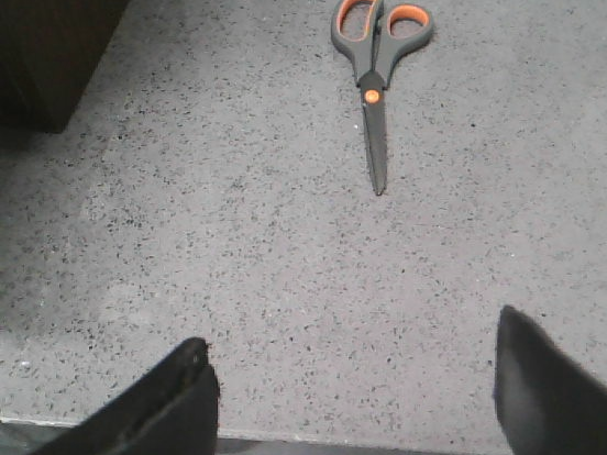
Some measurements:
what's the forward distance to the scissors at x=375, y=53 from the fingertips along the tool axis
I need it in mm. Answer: About 326 mm.
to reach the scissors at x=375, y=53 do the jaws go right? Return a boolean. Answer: True
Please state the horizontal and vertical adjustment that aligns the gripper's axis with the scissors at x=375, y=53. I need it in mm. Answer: 15 mm right, 49 mm up.
